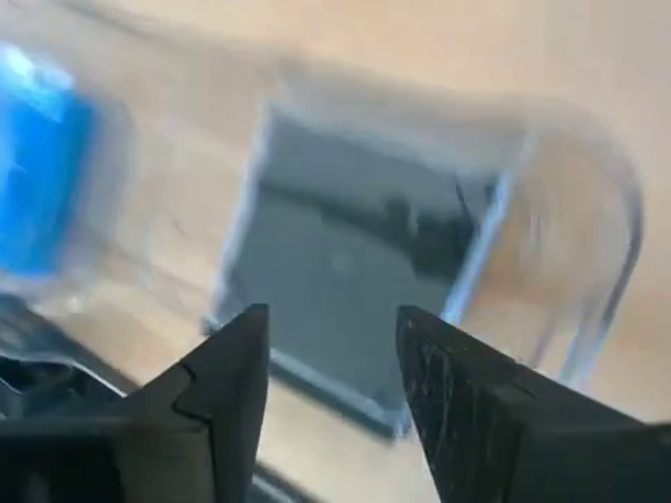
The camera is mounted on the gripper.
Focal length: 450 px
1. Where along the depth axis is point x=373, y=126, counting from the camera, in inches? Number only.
9.4
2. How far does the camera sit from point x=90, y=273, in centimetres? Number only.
33.0
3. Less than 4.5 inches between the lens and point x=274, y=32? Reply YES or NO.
NO.
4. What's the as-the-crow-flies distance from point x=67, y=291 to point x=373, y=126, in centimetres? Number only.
27.1
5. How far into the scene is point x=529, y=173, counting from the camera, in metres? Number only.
0.219
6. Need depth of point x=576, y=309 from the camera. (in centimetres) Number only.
21.9
